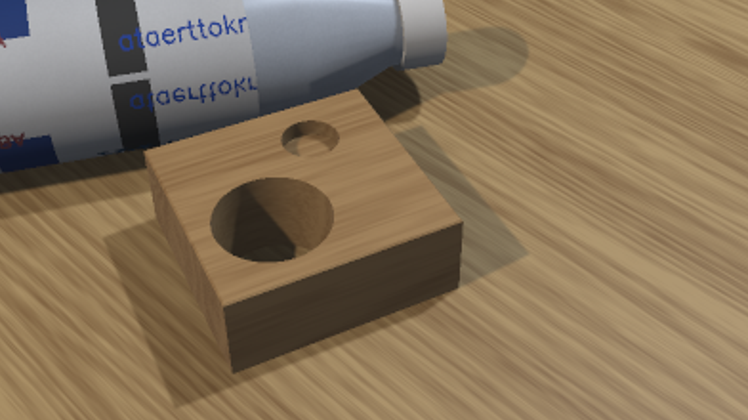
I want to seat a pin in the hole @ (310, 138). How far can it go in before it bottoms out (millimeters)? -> 5 mm.
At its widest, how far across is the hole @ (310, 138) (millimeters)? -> 16 mm.
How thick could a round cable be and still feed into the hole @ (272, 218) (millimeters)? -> 30 mm.
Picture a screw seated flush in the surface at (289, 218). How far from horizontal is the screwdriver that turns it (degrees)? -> 0°.
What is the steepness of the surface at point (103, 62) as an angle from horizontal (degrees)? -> 53°.
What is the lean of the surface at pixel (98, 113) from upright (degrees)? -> 5°.
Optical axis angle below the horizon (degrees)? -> 43°.
